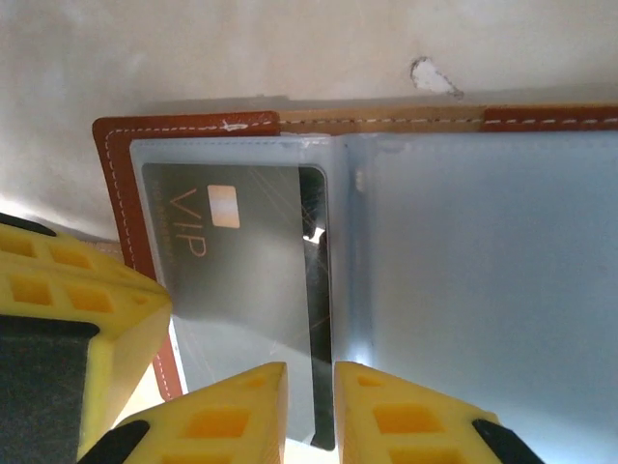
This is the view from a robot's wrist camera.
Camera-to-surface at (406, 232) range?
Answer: 3.3 inches
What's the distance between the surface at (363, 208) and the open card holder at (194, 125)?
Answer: 1.9 inches
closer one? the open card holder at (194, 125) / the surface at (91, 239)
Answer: the open card holder at (194, 125)
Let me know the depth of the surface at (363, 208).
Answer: 3.4 inches
